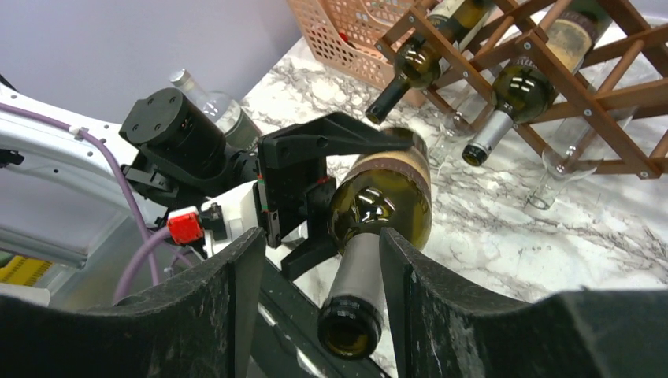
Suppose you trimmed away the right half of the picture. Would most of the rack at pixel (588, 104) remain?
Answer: no
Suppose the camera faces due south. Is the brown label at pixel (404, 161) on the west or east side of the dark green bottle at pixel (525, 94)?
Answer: east
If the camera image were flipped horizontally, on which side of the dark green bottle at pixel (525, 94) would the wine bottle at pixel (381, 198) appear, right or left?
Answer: right
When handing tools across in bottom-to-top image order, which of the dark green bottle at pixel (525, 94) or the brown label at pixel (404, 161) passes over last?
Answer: the dark green bottle
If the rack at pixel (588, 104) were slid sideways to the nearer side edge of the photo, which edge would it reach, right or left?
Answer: right
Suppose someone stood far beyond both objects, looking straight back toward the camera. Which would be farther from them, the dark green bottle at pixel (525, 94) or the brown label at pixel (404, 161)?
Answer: the brown label
